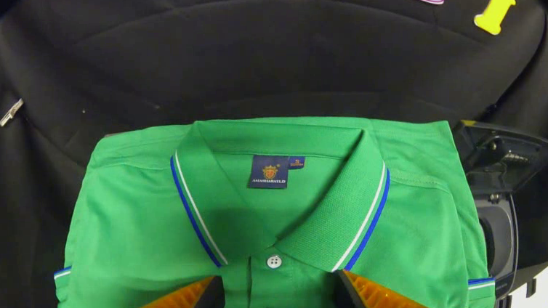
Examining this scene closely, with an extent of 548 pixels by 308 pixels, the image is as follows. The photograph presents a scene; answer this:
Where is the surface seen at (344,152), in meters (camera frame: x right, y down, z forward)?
(0.054, -0.002, 0.178)

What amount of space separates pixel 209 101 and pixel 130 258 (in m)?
0.611

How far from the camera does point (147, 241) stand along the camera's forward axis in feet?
0.482

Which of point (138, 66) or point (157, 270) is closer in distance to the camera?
point (157, 270)

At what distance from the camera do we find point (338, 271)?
122 millimetres

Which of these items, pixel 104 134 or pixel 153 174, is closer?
pixel 153 174

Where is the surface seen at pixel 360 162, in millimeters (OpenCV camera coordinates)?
(61, 5, 161)

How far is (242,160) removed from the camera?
0.588 feet

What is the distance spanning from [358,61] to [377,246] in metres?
0.609

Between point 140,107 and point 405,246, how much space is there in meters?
0.782

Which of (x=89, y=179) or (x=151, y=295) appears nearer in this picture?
(x=151, y=295)

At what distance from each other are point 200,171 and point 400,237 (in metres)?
0.155

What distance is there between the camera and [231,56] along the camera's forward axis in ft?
1.842

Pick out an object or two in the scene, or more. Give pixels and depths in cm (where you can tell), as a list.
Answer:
- folded green polo shirt (137, 229): 15.4 cm
- washing machine (500, 229)

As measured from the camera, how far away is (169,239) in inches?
5.86

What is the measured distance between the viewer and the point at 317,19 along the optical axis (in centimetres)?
48.1

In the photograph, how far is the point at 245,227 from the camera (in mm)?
145

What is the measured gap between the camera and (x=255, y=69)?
603 millimetres
